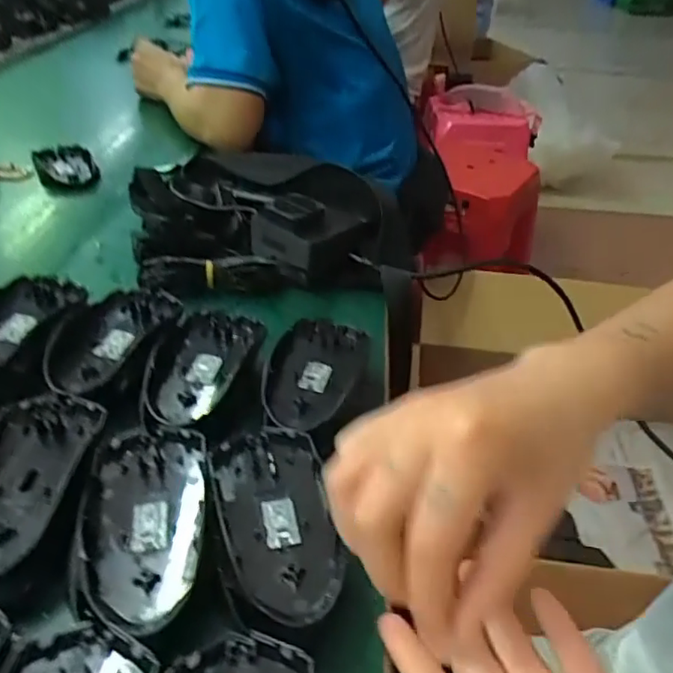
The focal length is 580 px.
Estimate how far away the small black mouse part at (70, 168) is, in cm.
69.3
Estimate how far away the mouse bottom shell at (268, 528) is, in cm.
30.5
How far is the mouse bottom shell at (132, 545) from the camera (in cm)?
29.9
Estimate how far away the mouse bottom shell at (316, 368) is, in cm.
39.2
